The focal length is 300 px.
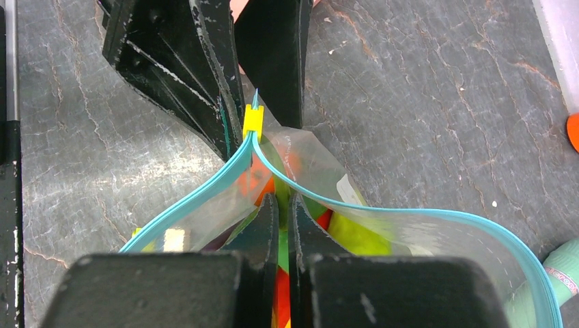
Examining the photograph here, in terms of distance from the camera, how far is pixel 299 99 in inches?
7.09

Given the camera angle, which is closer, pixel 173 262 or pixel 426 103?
pixel 173 262

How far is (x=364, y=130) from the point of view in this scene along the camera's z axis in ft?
1.23

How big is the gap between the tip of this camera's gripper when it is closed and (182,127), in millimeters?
244

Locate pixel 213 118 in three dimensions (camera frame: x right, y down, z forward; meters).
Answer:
(-0.037, -0.023, 0.146)

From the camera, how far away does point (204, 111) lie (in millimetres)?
147

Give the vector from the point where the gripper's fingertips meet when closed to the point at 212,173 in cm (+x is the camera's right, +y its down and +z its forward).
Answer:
(-8.7, -0.7, 19.6)

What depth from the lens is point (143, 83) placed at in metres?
0.15

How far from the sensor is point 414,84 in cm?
39.3

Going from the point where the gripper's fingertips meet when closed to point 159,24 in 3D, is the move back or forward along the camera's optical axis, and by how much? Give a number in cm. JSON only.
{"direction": "back", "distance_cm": 2.0}

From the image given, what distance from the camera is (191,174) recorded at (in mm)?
342

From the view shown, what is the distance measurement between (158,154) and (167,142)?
17mm

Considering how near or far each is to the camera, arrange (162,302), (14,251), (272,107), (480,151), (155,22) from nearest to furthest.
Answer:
(162,302)
(155,22)
(272,107)
(14,251)
(480,151)

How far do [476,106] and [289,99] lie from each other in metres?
0.34

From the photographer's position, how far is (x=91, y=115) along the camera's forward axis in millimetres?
342

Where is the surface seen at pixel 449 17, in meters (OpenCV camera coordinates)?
(0.231, -0.211, 0.418)

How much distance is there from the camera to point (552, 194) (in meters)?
0.39

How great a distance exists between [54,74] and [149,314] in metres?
0.43

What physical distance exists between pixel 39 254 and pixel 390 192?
0.40 m

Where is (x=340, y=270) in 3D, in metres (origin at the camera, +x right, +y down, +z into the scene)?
(0.006, 0.012, 0.033)

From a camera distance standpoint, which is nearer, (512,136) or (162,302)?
(162,302)

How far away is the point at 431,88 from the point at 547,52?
0.20m

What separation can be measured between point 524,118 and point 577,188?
0.11 m

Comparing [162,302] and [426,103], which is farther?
[426,103]

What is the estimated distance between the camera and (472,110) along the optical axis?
39.6 centimetres

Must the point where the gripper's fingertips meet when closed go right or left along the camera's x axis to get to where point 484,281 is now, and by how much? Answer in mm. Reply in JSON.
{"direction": "right", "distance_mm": 23}

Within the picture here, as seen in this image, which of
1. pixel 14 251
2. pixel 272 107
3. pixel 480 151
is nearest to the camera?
pixel 272 107
